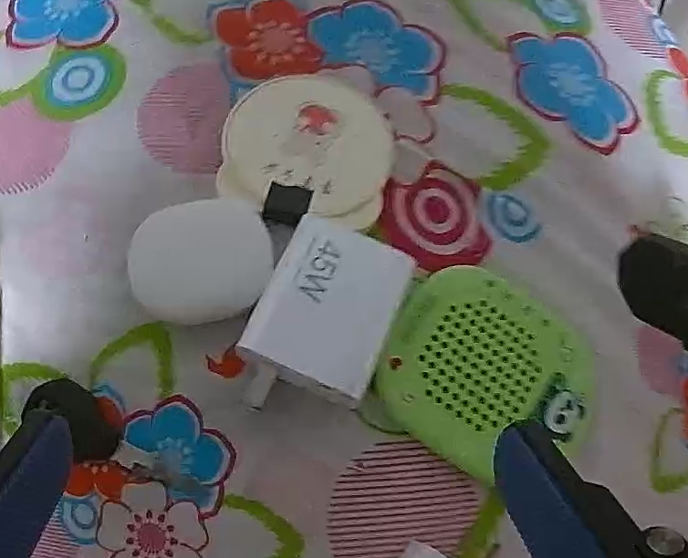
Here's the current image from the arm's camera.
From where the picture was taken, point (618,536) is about 2.9 in away.
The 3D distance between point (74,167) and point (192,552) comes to 6.7 in.
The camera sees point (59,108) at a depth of 9.3 in.
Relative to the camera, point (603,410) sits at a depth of 8.6 in.
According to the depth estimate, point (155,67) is 9.9 in from the camera.
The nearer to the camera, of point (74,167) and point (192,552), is point (192,552).
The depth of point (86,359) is 7.8 in.
